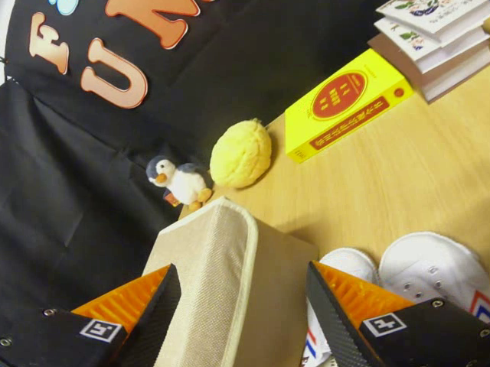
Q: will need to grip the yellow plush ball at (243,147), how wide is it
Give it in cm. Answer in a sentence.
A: Measured across, the yellow plush ball at (243,147) comes to 12.9 centimeters.
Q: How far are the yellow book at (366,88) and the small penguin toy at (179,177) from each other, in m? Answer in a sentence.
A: The yellow book at (366,88) and the small penguin toy at (179,177) sit about 0.573 meters from each other.
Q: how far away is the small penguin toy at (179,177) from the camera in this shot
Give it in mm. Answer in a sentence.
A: Along the camera's viewing axis, the small penguin toy at (179,177) is 739 millimeters out.
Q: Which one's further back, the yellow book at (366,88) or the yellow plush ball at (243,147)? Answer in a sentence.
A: Between the yellow book at (366,88) and the yellow plush ball at (243,147), the greater distance from the camera belongs to the yellow plush ball.
